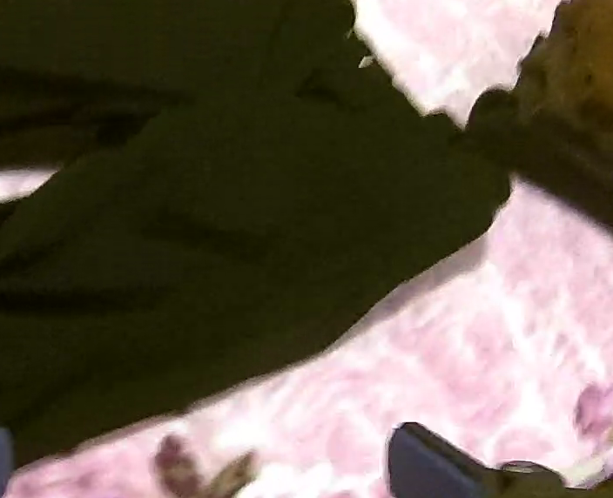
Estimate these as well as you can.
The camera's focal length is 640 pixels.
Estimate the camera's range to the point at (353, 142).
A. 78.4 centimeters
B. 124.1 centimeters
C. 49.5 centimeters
C
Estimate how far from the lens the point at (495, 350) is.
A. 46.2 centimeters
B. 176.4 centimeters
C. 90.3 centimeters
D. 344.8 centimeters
A
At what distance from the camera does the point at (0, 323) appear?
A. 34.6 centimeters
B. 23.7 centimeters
A
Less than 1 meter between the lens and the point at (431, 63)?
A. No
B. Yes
B
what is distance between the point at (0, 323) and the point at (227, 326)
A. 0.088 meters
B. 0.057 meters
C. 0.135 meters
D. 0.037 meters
C
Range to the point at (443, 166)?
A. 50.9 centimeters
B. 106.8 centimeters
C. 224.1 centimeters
A
